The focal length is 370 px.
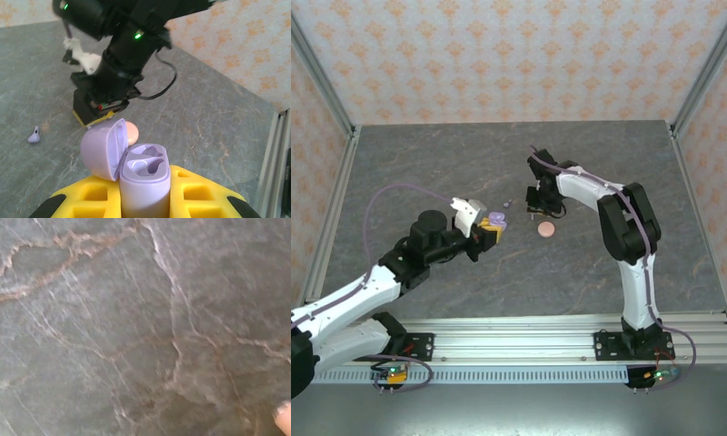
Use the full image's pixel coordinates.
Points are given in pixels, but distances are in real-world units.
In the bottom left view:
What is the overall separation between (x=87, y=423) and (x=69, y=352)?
0.020 m

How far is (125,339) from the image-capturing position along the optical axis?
0.092 meters

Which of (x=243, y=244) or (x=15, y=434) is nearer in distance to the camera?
(x=243, y=244)

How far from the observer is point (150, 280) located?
0.085m

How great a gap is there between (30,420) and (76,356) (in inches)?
1.07

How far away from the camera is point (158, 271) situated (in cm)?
8.4

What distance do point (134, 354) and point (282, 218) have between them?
4.6 centimetres

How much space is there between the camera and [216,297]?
0.265ft

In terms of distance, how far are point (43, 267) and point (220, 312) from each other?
0.045 m

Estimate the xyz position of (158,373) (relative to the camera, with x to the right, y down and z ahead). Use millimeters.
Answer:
(3, 11, 91)

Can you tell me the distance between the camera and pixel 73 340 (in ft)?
0.319

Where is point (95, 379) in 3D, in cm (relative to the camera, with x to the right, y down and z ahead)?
(-1.3, 1.4, 9.8)

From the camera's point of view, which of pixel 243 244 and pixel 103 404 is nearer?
pixel 243 244

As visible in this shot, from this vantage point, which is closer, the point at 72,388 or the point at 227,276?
the point at 227,276

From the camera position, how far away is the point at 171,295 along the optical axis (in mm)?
84

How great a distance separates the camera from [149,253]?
0.083 m

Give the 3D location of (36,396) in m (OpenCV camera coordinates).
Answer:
(-0.030, 0.019, 0.107)

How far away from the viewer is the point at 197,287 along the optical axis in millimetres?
82

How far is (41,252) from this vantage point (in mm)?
93
